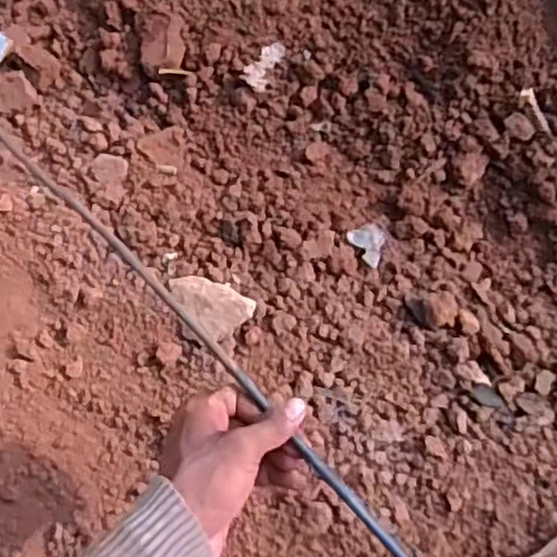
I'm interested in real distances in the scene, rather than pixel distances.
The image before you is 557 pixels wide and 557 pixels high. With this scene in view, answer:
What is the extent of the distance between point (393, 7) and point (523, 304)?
1.246ft

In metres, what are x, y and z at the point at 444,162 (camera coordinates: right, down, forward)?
(0.184, -0.134, 0.802)

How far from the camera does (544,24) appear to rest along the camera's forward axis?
821 millimetres

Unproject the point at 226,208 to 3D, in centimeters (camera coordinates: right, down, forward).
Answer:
(-5.9, -8.1, 78.9)

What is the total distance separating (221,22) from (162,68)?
0.092 metres

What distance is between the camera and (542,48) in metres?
0.822

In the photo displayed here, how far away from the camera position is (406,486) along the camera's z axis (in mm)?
681

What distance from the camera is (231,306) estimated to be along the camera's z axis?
0.737 metres

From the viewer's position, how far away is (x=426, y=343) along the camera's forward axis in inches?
29.03

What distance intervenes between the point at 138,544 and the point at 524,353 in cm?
45.4

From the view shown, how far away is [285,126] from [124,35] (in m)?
0.235

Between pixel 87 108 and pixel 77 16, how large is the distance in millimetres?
141

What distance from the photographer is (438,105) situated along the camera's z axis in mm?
820

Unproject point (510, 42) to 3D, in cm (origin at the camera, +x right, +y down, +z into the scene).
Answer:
(26.8, -27.6, 81.7)

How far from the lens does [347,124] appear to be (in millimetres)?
842

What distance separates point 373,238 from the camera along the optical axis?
0.784m

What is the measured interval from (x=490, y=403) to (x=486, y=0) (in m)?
0.452

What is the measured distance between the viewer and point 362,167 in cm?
81.9
